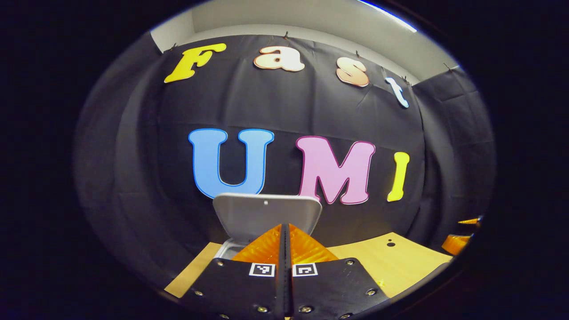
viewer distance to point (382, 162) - 56 centimetres
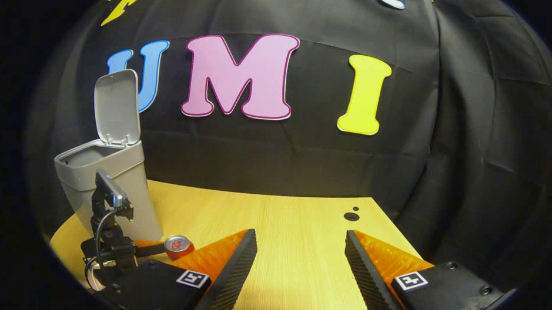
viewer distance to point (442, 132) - 54 centimetres
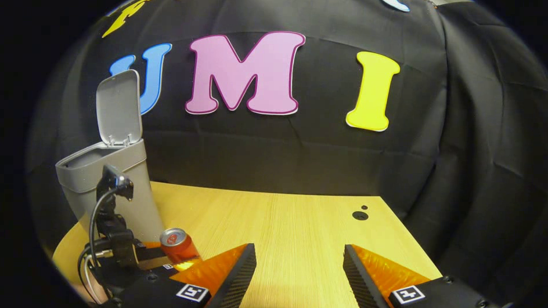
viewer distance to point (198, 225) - 47 centimetres
